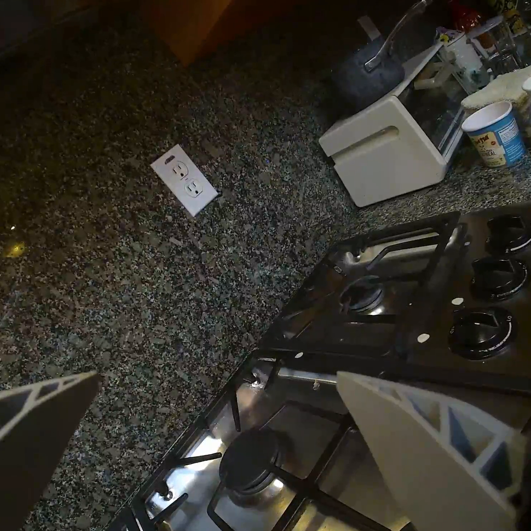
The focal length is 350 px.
Roughly how long would you say the white wall outlet located at (174, 166) is? Round it. Use a full sentence.

At its longest, the white wall outlet located at (174, 166) measures roughly 11 cm.

How far back from the lens is the white wall outlet located at (174, 166)? Round it. Use a full sentence.

The estimated depth of the white wall outlet located at (174, 166) from the camera is 59 cm.

